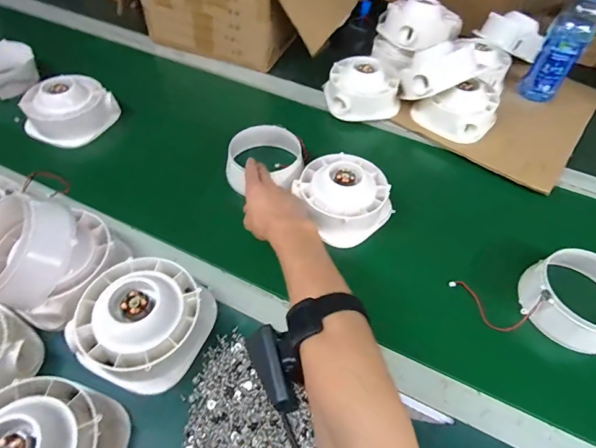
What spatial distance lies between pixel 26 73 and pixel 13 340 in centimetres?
56.2

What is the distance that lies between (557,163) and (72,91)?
2.780 ft

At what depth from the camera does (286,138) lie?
2.132 feet

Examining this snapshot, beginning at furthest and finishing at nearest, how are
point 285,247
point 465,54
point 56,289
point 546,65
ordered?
point 546,65 → point 465,54 → point 56,289 → point 285,247

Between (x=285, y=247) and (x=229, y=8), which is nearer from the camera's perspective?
(x=285, y=247)

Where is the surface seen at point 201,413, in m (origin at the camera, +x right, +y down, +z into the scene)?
(-0.101, 0.197, 0.395)

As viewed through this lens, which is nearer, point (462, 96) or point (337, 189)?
point (337, 189)

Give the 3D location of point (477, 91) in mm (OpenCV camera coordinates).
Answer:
(315, -232, 665)

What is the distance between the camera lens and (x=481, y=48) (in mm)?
755

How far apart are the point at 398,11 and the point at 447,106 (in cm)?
23.3

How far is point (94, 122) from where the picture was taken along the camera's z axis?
65.9 centimetres

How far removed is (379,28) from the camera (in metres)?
0.775

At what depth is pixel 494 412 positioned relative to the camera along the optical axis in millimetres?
410

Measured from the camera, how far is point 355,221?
524 millimetres

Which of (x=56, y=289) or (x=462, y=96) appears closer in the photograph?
(x=56, y=289)

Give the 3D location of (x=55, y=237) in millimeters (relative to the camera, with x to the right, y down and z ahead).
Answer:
(-260, 15, 408)

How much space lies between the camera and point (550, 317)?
0.461m

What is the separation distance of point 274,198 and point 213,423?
9.81 inches

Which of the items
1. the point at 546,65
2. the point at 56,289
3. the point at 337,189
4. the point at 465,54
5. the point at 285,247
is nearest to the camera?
the point at 285,247

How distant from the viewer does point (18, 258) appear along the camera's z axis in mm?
392

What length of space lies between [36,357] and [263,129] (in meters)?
0.430

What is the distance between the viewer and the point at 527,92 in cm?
75.3

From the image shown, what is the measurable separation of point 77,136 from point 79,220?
247mm
